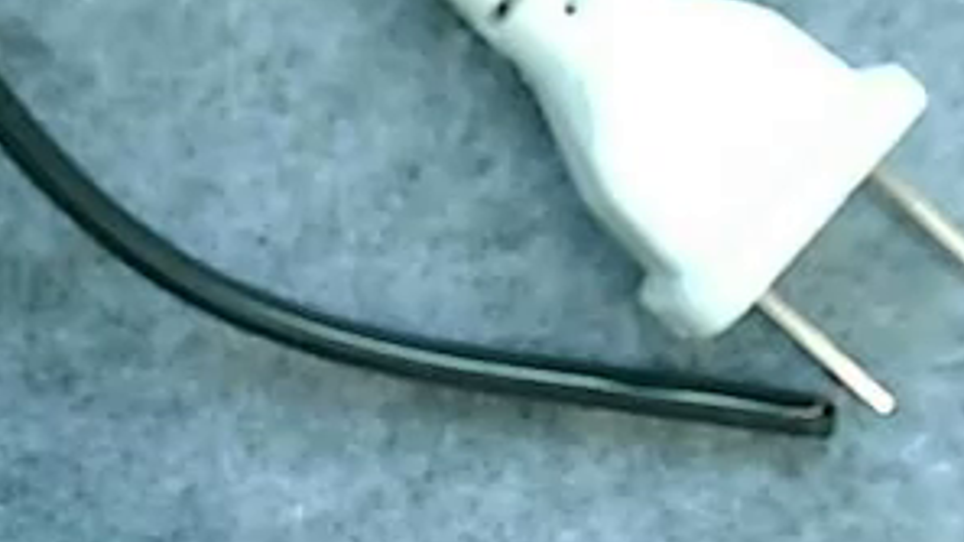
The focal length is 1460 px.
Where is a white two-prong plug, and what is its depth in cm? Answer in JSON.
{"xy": [715, 134], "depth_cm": 11.9}
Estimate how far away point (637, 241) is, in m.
0.122
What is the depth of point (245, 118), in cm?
13.1
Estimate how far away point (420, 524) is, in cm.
13.1
